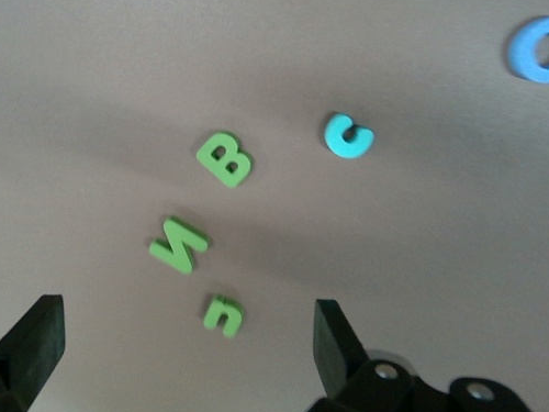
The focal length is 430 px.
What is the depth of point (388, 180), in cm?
25.4
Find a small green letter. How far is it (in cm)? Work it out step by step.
Pixel: (223, 312)
Opposite edges: (207, 310), (241, 324)
Span in pixels = √((241 − 207)² + (324 − 310)²) = 37 px
Actual span ≈ 2.5 cm
Distance from the camera = focal length × actual span ÷ span in pixels = 430 × 2.5 ÷ 37 = 29.1 cm
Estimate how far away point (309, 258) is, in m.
0.28
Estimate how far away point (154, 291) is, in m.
0.30
